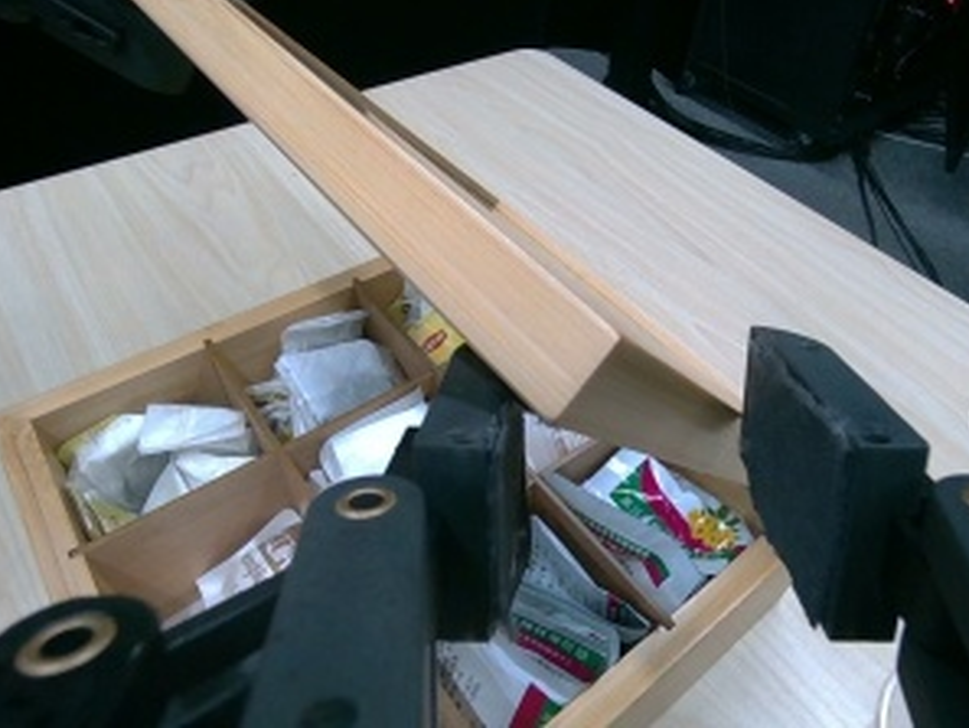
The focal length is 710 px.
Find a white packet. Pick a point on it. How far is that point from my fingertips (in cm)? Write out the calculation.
Where the fingertips would meet: at (628, 376), depth ≈ 11.2 cm
White packet: at (647, 553), depth ≈ 25.6 cm
Ahead = object depth − fingertip depth = 25.6 − 11.2 = 14.4 cm
Right of the fingertips ≈ 1.8 cm
Down from the fingertips ≈ 7.2 cm
Total distance = √(ahead² + right² + down²) = √(14.4² + 1.8² + 7.2²) = 16.2 cm
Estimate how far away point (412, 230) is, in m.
0.087
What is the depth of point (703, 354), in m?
0.425
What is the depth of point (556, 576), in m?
0.243
